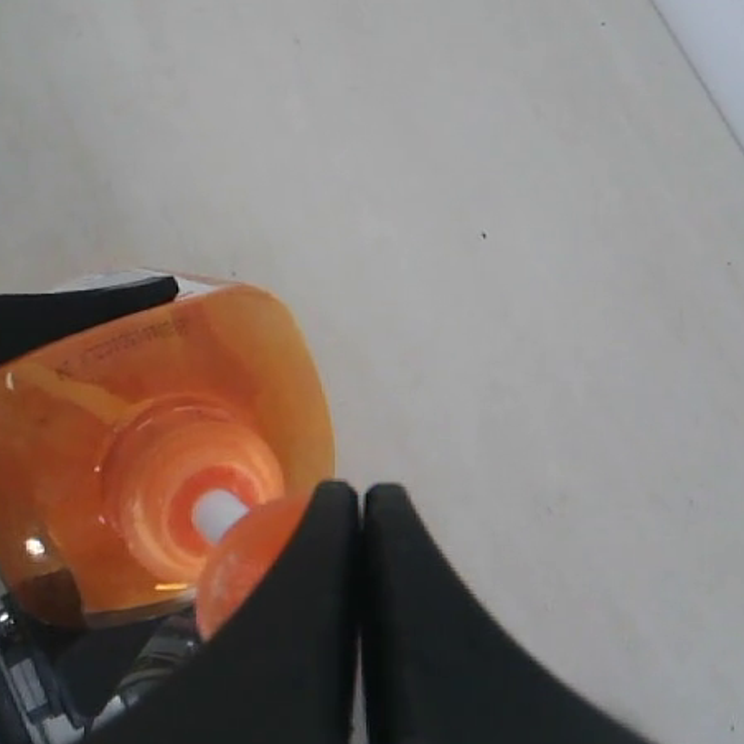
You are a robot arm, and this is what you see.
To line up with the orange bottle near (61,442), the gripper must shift left.
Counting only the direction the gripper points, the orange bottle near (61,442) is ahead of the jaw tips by 2 in.
